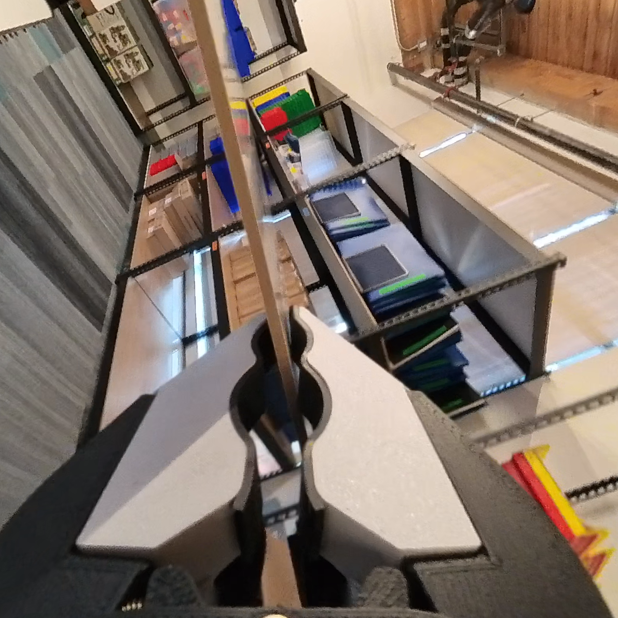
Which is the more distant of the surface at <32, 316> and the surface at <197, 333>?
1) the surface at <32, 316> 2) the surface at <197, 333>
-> 2)
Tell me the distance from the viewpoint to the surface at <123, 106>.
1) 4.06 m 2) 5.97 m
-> 1)
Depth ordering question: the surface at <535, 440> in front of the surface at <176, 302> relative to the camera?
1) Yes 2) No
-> 1)
